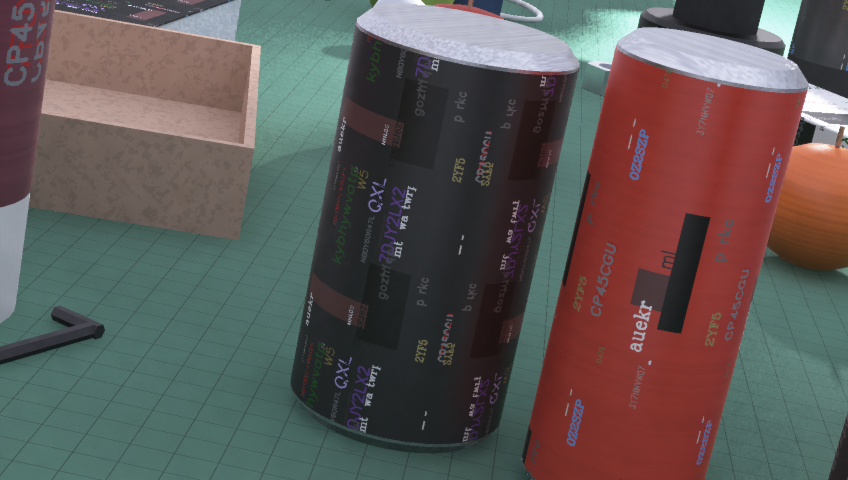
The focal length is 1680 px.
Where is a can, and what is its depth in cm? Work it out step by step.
Pixel: (663, 257)
Edges: (570, 245), (754, 288)
Span in pixels = sqrt((754 - 570)^2 + (288 - 245)^2) = 189 px
True span ≈ 5.2 cm
Depth = focal length * true span / span in pixels = 1680 * 5.2 / 189 = 46.2 cm
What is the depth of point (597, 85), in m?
1.09
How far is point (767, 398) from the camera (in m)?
0.60
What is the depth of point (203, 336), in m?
0.55
